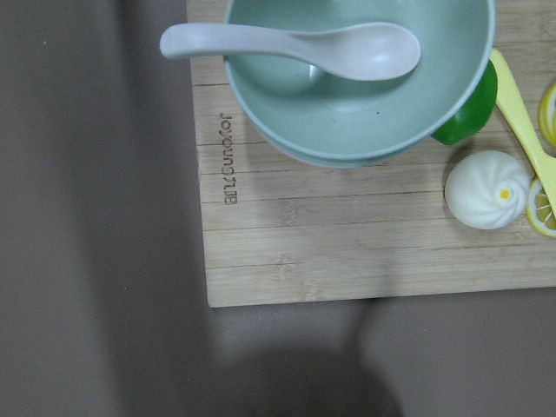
Hey, which is nearer the camera, the spot at pixel (x=227, y=264) or the spot at pixel (x=455, y=41)? The spot at pixel (x=455, y=41).
Which has more distance from the camera: the spot at pixel (x=512, y=238) or the spot at pixel (x=424, y=98)? The spot at pixel (x=512, y=238).
Give the 3D distance separating the spot at pixel (x=499, y=88) and the spot at pixel (x=296, y=393). Answer in cm. 30.3cm.
Next, the distance between the spot at pixel (x=424, y=98) and the spot at pixel (x=227, y=264). Answer in cm. 19.2cm.
The spot at pixel (x=499, y=336) and the spot at pixel (x=512, y=238): distance (cm)? 8.9cm.
how far away is the spot at pixel (x=499, y=88) from the camera in this shot
Answer in cm. 31.1cm.
What depth would a depth sensor at the camera report for the spot at pixel (x=499, y=336) (cm)? 35.0cm.
